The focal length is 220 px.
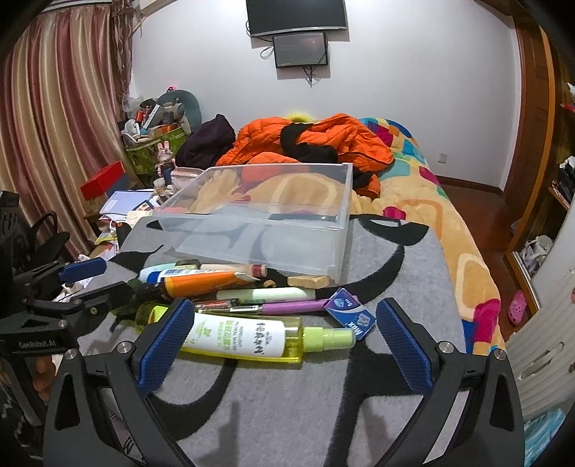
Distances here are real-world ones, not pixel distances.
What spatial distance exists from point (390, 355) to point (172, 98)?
7.260 ft

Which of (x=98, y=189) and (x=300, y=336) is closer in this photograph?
(x=300, y=336)

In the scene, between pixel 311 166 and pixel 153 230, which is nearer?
pixel 311 166

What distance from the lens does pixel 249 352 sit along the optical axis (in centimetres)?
16.7

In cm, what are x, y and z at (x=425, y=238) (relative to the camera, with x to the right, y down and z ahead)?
(20.1, 0.0, 26.9)

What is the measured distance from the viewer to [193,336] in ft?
0.572

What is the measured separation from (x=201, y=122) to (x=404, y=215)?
1799 millimetres

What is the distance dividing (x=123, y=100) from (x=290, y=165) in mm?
2220

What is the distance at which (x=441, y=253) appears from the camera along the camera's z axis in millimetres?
246

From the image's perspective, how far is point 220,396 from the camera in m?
0.155

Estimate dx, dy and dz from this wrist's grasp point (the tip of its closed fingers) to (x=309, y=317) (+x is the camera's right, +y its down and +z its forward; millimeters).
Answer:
(26, 43, 84)

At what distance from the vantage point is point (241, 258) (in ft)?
0.903

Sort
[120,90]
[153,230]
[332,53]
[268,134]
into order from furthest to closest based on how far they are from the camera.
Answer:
[120,90] → [332,53] → [268,134] → [153,230]

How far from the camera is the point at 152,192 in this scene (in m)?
0.889

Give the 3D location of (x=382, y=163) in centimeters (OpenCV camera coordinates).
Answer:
(35.0, -26.4, 69.3)

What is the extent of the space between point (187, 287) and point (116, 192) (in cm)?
101.6

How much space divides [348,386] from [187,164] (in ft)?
3.689

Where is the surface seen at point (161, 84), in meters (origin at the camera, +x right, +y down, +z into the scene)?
(-1.175, -1.487, 1.513)

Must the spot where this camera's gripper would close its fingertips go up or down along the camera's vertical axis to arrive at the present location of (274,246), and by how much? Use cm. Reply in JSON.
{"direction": "up", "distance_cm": 2.7}

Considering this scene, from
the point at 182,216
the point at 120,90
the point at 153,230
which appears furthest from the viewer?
the point at 120,90

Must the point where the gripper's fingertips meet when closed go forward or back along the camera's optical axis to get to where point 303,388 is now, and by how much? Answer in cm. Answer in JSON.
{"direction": "forward", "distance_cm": 2.9}

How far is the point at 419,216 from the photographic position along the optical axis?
1.730 feet

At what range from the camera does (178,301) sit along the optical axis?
9.9 cm

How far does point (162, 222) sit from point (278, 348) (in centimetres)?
23.2

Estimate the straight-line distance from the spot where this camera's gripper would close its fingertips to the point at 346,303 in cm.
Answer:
9.7

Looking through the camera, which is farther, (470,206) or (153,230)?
(470,206)

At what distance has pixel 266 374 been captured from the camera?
17.1 cm
